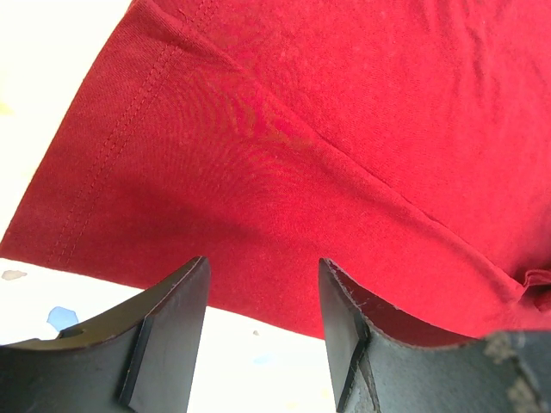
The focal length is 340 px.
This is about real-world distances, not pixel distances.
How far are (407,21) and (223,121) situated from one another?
13.5 centimetres

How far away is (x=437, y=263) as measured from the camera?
0.28 m

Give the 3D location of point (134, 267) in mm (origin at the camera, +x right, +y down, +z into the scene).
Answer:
(-73, 29, 166)

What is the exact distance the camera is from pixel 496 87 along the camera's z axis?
0.845 ft

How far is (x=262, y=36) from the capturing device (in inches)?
6.67

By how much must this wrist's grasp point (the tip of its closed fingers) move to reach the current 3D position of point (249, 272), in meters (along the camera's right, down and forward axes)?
(-0.010, 0.012, 0.048)

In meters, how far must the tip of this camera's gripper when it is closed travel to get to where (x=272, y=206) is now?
0.05

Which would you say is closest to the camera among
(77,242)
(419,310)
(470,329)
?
(77,242)

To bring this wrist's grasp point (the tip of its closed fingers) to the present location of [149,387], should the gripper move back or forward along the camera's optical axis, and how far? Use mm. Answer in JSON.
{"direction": "back", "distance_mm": 70}

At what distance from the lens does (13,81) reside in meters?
0.13

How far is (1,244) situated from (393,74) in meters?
0.23

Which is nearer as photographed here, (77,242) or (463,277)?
(77,242)

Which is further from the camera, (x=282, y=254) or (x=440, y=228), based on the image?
(x=440, y=228)

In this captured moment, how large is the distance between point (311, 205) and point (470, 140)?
0.15 metres

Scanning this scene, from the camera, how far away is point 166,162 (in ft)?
0.53

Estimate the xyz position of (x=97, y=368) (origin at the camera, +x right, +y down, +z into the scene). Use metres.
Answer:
(-0.031, 0.027, 0.056)

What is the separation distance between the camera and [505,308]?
340mm

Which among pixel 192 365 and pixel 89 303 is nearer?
pixel 192 365

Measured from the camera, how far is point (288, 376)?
233 millimetres

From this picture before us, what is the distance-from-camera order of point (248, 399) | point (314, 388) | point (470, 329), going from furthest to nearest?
point (470, 329) > point (314, 388) > point (248, 399)

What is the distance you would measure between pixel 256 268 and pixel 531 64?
0.906ft

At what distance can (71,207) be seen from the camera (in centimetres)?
14.7

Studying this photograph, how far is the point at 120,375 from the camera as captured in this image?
64 mm

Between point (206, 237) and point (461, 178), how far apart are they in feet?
0.68

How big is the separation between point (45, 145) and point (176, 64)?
0.219ft

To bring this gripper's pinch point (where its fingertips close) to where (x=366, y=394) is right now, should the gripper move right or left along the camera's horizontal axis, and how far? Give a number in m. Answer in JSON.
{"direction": "right", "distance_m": 0.026}

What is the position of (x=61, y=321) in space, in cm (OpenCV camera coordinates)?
(-10.5, 5.4, 15.9)
